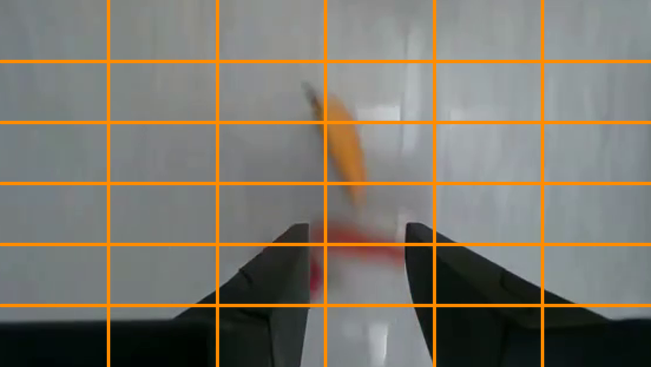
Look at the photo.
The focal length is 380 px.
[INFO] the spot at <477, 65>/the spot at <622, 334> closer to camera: spot at <622, 334>
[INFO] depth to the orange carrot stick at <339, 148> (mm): 197
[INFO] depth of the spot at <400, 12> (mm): 199
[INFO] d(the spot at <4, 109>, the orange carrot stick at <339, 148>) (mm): 185
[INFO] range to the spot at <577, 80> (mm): 204
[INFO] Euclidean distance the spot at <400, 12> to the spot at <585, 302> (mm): 191
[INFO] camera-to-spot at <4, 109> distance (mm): 204
